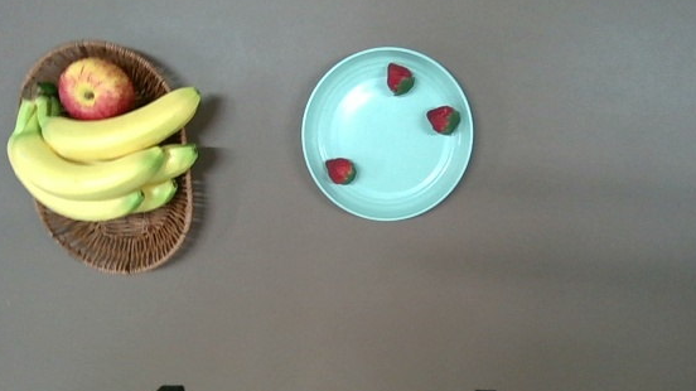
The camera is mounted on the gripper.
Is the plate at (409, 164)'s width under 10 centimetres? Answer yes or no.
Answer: no
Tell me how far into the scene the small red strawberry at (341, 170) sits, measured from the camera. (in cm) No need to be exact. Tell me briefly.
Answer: 58 centimetres or so.
